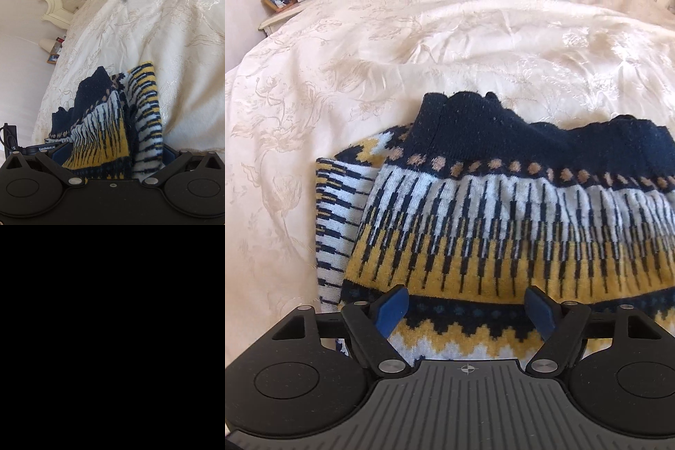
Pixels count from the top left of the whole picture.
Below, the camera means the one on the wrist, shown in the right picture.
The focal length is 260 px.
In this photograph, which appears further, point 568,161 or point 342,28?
point 342,28

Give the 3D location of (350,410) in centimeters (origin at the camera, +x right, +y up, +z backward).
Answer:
(-2.3, -4.1, -4.3)

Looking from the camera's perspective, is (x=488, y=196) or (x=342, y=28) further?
(x=342, y=28)

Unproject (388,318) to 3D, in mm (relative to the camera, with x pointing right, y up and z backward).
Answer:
(-29, -43, -112)

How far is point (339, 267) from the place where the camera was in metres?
0.169

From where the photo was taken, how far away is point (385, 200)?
0.600ft

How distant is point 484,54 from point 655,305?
332 mm

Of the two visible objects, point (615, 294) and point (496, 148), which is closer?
point (615, 294)

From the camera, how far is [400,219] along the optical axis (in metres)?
0.179

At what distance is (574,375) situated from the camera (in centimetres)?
5.2

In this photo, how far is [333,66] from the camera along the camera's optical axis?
30.0 centimetres

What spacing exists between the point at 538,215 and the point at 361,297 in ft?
0.439

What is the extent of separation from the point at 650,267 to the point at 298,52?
57.9 cm

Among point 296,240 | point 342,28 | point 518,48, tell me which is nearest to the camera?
point 296,240

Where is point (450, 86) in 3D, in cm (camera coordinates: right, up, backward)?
(-0.2, 14.1, -23.6)

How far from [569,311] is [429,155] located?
153 mm

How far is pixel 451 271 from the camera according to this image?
0.169 meters

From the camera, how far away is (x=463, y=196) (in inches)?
7.25

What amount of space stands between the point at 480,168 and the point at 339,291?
0.135 metres

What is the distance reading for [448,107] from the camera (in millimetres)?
207

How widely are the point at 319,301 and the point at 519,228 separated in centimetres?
15.5

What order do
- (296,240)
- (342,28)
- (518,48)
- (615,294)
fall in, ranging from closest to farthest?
1. (615,294)
2. (296,240)
3. (518,48)
4. (342,28)

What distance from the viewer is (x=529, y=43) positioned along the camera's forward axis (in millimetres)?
308
